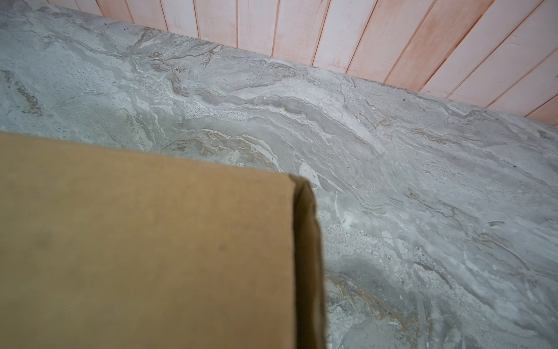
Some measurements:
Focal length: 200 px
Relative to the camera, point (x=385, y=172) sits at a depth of 26cm.
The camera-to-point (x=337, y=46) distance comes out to 34cm.
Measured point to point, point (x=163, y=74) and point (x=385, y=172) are 36cm apart.
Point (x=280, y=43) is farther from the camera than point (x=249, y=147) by 9cm.
